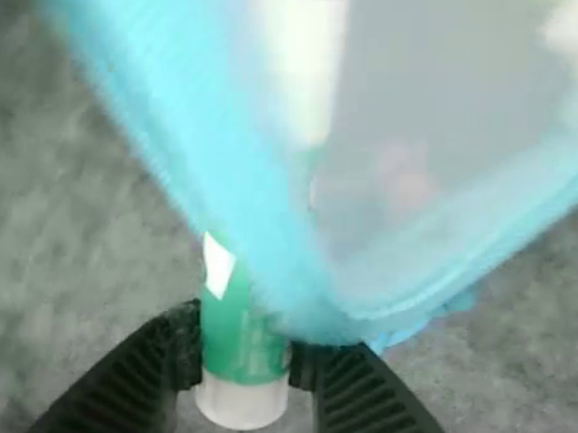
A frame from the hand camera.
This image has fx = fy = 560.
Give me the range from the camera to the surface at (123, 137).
17 centimeters
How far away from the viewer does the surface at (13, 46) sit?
16 centimeters
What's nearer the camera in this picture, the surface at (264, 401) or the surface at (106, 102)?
The surface at (264, 401)
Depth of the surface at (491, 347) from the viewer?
20 centimeters
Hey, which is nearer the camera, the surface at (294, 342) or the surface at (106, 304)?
The surface at (294, 342)
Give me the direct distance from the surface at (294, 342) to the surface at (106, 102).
9 centimeters
